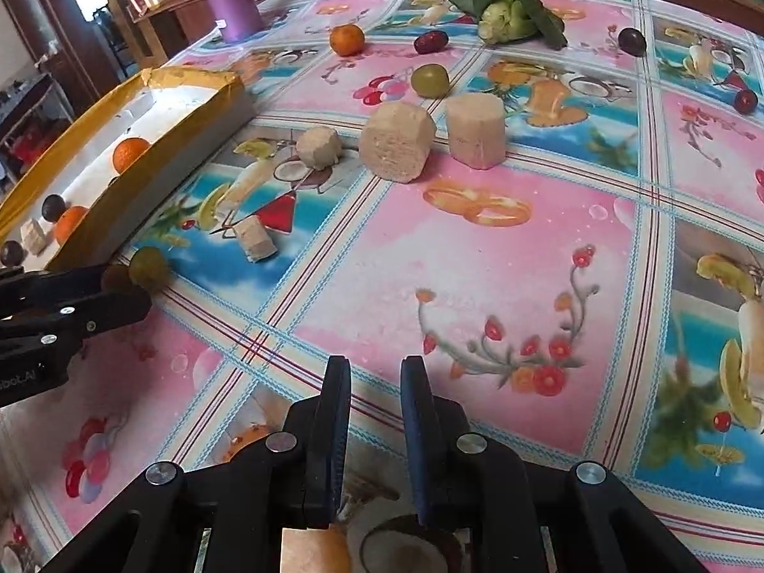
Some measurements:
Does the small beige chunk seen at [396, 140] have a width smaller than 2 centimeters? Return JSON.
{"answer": false}

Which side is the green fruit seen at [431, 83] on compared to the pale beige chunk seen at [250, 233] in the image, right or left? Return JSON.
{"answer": "right"}

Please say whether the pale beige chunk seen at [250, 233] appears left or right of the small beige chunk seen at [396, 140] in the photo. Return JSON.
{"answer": "left"}

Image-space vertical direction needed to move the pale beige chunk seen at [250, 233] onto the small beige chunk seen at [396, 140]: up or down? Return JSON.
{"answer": "up"}

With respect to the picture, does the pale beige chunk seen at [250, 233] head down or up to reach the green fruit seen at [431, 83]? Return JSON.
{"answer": "up"}

